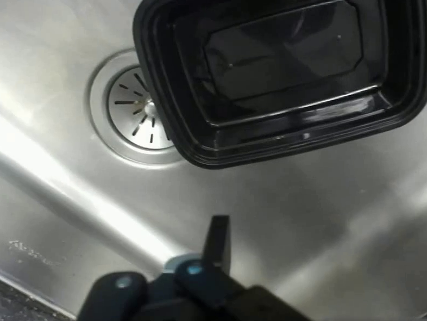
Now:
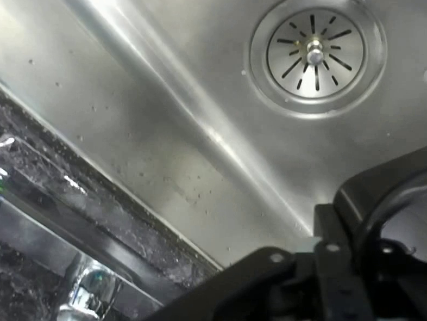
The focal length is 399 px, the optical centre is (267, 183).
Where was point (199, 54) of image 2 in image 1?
[53, 132]
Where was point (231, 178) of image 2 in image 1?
[118, 245]
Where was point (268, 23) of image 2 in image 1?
[102, 90]
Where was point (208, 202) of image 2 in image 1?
[90, 270]
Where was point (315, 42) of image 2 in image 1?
[148, 97]
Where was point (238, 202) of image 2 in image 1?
[128, 267]
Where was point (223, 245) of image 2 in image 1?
hidden
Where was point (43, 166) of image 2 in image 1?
out of view
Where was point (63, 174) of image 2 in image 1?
out of view
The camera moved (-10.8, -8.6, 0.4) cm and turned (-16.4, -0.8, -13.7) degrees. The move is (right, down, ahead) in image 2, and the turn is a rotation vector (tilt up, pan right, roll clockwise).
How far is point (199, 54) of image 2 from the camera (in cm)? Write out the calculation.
Same point in image 1: (53, 132)
Lens distortion: small
Without the rotation = (53, 132) rotated by (16.4, 0.8, 13.7) degrees = (73, -46)
Shift in x = 73 − 199 = -126 px
Pixels from centre = 73 − 267 = -194 px
Depth = (focal length × move right − pixels from centre × move ahead) / shift = (399 × (-10.8) − (-194) × 0.4) / (-126) = (-4309.2 − (-77.6)) / (-126) = -4231.6 / (-126) = 33.6 cm
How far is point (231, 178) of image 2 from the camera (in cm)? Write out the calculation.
Same point in image 1: (118, 245)
Lens distortion: small
Without the rotation = (118, 245) rotated by (16.4, 0.8, 13.7) degrees = (126, 94)
Shift in x = 126 − 231 = -105 px
Pixels from centre = 126 − 267 = -141 px
Depth = (focal length × move right − pixels from centre × move ahead) / shift = (399 × (-10.8) − (-141) × 0.4) / (-105) = (-4309.2 − (-56.4)) / (-105) = -4252.8 / (-105) = 40.5 cm
